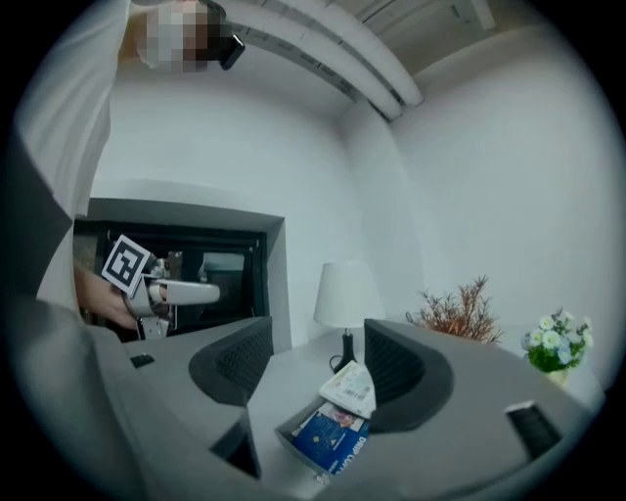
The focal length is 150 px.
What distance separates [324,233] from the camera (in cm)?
81.5

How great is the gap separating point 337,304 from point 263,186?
0.605 m

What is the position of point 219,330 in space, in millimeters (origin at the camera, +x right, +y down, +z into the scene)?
(-50, 43, 63)

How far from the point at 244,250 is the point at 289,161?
22.41 inches

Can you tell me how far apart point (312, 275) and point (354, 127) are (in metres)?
1.338

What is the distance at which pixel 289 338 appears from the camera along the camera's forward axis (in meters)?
0.596

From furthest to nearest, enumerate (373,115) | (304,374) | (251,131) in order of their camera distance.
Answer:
(373,115) > (251,131) > (304,374)

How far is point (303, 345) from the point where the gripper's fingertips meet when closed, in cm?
62.9

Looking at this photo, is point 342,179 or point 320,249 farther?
point 342,179

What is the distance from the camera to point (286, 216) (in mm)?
687

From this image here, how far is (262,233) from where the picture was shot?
0.862 metres

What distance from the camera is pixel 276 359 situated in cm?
48.3

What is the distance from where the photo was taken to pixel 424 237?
0.778m

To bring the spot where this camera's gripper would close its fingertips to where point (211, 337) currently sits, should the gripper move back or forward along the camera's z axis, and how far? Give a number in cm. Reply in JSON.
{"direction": "back", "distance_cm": 5.2}

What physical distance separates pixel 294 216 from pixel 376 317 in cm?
56.6

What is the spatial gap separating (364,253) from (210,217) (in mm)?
936

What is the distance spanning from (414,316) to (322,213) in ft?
2.651

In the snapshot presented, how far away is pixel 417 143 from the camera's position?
85.1 cm

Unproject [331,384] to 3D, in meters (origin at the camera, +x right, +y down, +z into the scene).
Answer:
(0.035, 0.301, 0.256)

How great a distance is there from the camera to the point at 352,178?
44.08 inches

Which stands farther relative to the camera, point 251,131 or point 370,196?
point 370,196

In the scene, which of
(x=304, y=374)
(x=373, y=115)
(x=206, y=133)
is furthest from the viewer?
(x=373, y=115)

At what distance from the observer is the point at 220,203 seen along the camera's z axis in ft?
1.680

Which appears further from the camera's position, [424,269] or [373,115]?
[373,115]

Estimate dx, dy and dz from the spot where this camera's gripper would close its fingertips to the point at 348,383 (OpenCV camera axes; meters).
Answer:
(0.081, 0.244, 0.146)

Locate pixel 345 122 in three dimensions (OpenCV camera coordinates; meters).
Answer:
(0.300, -1.226, 1.176)

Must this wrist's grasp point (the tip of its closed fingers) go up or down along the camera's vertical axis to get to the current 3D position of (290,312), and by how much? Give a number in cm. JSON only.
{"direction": "down", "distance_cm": 22.9}
